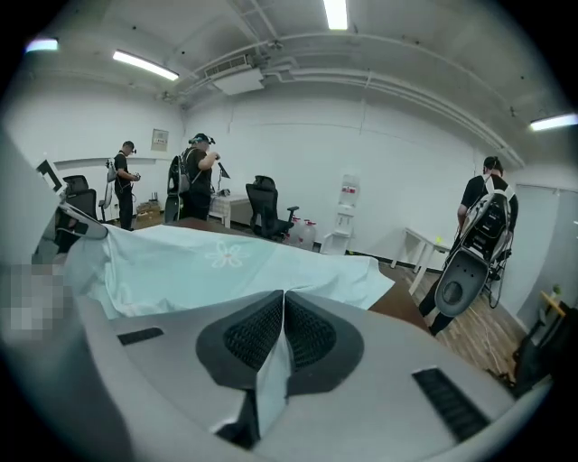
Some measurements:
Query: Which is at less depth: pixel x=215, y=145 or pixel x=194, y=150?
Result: pixel x=194, y=150
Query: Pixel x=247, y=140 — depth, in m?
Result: 2.36
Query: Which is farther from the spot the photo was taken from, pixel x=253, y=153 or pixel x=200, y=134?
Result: pixel x=253, y=153
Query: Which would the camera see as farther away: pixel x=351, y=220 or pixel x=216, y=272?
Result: pixel x=351, y=220
